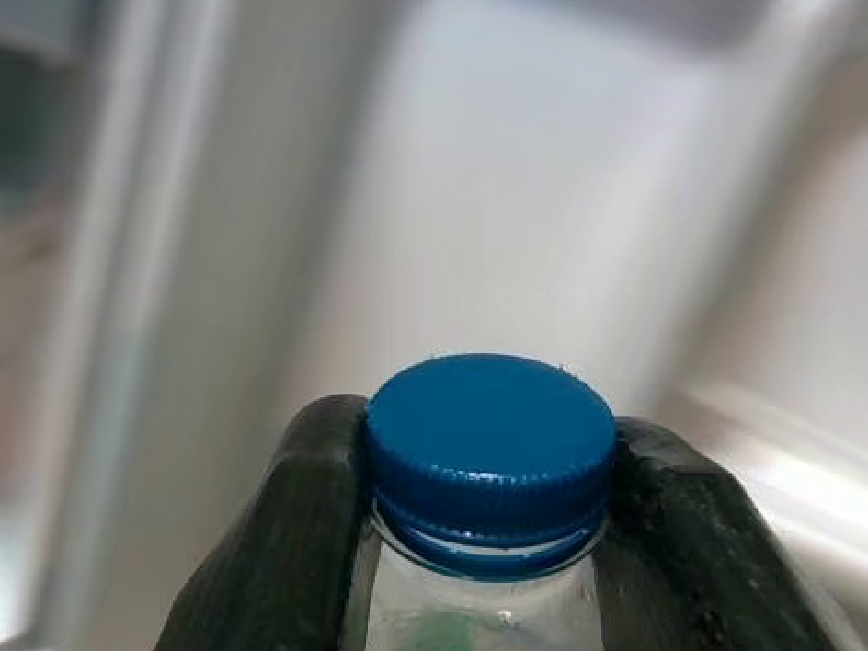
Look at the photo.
The real width of the blue cap is roughly 2.5cm.
The blue cap sits 7.9cm from the camera.
